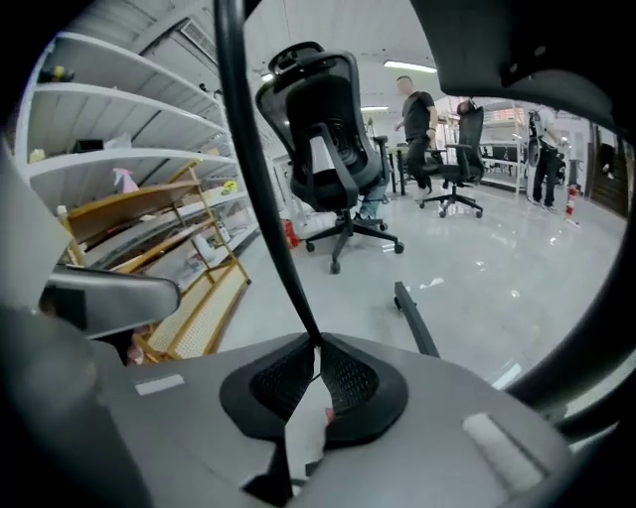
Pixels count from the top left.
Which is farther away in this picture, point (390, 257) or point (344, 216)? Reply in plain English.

I think point (344, 216).

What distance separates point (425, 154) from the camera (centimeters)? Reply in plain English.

Point (425, 154) sits about 131.9 centimetres away.

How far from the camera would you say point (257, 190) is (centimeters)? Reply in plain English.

Close to 4.8 centimetres.

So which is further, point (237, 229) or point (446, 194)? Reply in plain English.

That would be point (237, 229).

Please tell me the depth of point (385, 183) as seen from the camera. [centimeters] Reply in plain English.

Maybe 76.7 centimetres.

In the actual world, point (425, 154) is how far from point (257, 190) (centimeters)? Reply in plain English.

It comes to 214.1 centimetres.

